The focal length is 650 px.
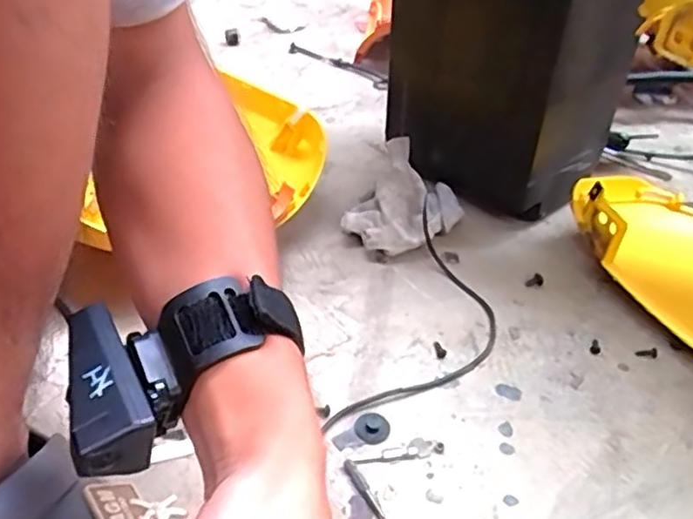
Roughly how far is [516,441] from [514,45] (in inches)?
12.65

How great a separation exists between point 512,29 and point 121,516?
457 millimetres

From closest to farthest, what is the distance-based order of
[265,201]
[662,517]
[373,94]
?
[265,201] < [662,517] < [373,94]

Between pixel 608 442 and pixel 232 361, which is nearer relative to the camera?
pixel 232 361

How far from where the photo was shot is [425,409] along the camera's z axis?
19.18 inches

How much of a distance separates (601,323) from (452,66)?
0.882ft

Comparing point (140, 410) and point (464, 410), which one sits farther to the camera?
point (464, 410)

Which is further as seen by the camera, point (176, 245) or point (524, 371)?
point (524, 371)

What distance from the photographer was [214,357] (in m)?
0.262

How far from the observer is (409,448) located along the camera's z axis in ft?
1.506

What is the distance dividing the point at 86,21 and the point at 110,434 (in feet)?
0.489

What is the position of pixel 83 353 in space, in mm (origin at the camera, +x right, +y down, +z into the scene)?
(-111, 40, 275)

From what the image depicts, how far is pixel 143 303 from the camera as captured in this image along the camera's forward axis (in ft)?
1.002

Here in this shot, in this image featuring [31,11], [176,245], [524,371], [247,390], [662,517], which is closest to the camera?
[31,11]

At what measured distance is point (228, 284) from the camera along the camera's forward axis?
0.915 feet

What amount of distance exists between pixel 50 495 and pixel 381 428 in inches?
8.87

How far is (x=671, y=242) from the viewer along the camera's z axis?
0.646 meters

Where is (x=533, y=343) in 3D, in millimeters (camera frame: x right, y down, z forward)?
(158, 71, 547)

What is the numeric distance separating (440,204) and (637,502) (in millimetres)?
322

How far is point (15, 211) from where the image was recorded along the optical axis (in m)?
0.227

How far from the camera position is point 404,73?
662mm

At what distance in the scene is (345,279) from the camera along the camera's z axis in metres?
0.606

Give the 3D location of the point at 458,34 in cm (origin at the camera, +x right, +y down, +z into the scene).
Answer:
(9.9, -20.0, 57.6)
